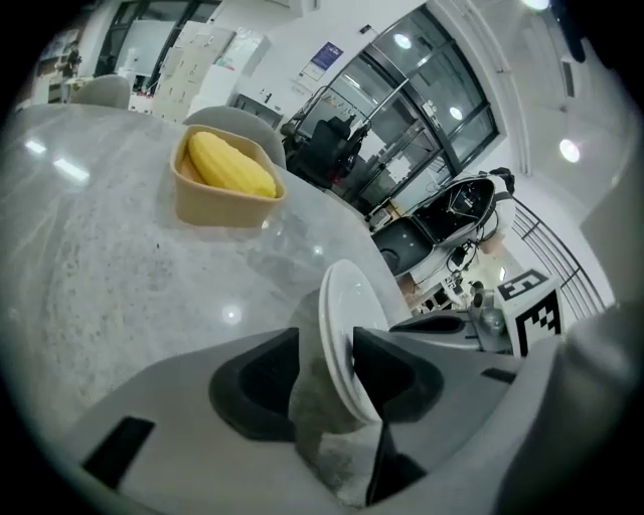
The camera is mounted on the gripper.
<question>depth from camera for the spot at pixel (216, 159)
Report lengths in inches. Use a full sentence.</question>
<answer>In camera coordinates, the spot at pixel (216, 159) has a depth of 4.8 in.</answer>
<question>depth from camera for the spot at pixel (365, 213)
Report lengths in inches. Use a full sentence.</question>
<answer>In camera coordinates, the spot at pixel (365, 213) has a depth of 149.3 in.</answer>
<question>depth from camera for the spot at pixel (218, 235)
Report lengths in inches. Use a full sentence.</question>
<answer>In camera coordinates, the spot at pixel (218, 235) has a depth of 5.0 in.</answer>
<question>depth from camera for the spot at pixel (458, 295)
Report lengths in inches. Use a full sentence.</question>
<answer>In camera coordinates, the spot at pixel (458, 295) has a depth of 51.9 in.</answer>
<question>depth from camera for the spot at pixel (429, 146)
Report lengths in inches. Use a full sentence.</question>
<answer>In camera coordinates, the spot at pixel (429, 146) has a depth of 101.5 in.</answer>
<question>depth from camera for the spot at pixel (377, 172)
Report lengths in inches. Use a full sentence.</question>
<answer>In camera coordinates, the spot at pixel (377, 172) has a depth of 119.6 in.</answer>
